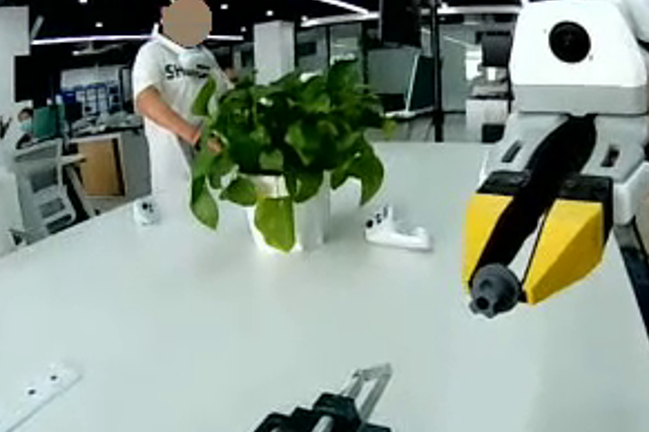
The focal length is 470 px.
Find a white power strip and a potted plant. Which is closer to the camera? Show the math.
White power strip: at (56, 379), depth: about 41.0 cm
Potted plant: at (291, 136), depth: about 66.8 cm
Comparison: 41.0 < 66.8
Closer: white power strip
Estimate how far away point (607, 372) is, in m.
0.42
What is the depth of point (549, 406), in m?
0.38
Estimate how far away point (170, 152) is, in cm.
145.0
